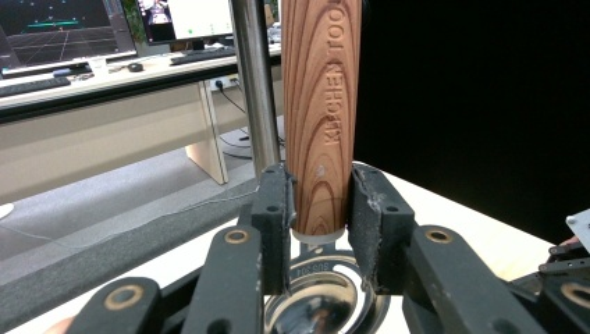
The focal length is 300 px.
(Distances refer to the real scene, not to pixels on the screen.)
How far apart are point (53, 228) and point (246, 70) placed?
1901 mm

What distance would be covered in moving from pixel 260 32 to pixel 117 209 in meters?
1.84

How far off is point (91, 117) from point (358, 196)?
5.033ft

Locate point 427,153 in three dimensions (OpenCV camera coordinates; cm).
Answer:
(49.4, -5.1, 112.3)

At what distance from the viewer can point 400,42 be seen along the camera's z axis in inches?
41.89

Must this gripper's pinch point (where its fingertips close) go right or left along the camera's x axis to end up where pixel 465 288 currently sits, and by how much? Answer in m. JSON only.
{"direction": "right", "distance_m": 0.022}

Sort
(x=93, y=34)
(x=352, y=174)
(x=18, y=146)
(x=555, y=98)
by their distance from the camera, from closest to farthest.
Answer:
1. (x=352, y=174)
2. (x=555, y=98)
3. (x=18, y=146)
4. (x=93, y=34)

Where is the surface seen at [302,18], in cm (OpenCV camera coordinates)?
(0.2, -4.1, 8.4)

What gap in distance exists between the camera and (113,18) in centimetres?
154.7

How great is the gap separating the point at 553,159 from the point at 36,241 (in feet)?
7.06

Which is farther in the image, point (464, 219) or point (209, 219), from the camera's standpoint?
point (209, 219)

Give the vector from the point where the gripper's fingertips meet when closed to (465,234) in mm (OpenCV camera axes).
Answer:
(283, 108, 402)

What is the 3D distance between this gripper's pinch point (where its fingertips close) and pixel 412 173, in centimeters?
116.9

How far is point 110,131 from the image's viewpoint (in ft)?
4.51

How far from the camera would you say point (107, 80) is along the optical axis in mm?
1194

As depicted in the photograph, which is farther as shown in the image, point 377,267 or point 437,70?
point 437,70

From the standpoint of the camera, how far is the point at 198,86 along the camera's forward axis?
5.035 ft

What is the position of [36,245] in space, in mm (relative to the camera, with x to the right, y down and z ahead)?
(-1258, 381, 1459)

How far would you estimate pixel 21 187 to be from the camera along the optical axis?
1.25 metres

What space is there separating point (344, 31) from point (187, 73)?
124.0 centimetres

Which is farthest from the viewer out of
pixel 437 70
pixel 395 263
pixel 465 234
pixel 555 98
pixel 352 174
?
pixel 437 70

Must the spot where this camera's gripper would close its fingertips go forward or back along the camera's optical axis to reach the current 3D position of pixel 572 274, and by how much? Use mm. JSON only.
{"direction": "forward", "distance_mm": 194}

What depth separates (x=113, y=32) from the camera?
1566 millimetres

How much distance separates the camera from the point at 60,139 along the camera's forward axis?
4.166 feet

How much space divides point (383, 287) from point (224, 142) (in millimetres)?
2265

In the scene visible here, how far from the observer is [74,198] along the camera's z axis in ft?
5.92

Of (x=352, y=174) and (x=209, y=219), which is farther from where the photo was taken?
(x=209, y=219)
